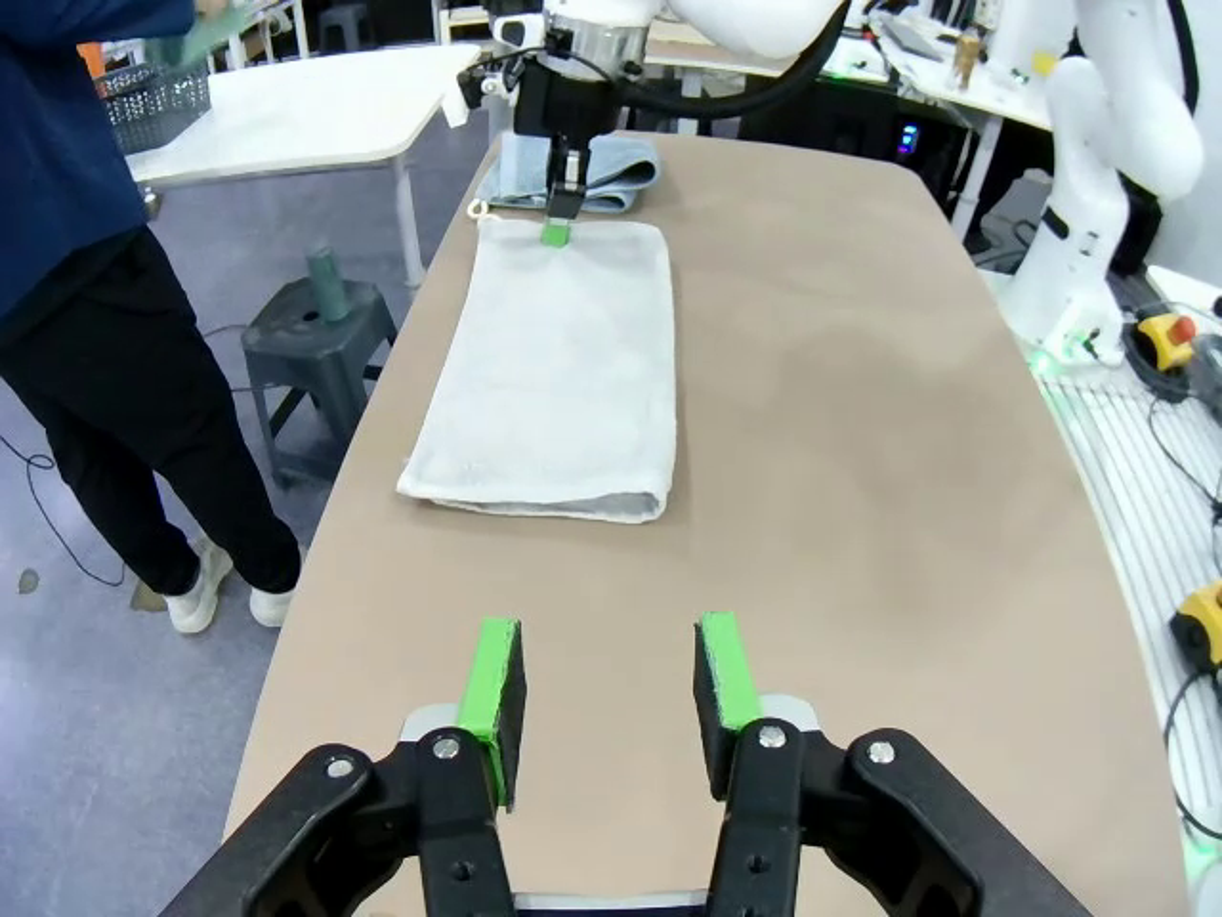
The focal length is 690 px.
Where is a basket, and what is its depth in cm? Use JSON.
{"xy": [149, 104], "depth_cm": 92.0}
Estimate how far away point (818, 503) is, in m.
0.477
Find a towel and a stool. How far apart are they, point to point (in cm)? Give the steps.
Towel: pixel (548, 421), depth ~ 51.9 cm
Stool: pixel (298, 352), depth ~ 127.3 cm
Difference in the image plane ~ 60.3 cm
Depth difference = 127.3 - 51.9 = 75.4 cm
Straight-line distance = sqrt(difference in the image plane**2 + depth difference**2) = sqrt(60.3**2 + 75.4**2) = 96.5 cm
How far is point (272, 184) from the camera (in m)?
2.678
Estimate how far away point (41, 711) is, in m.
1.134
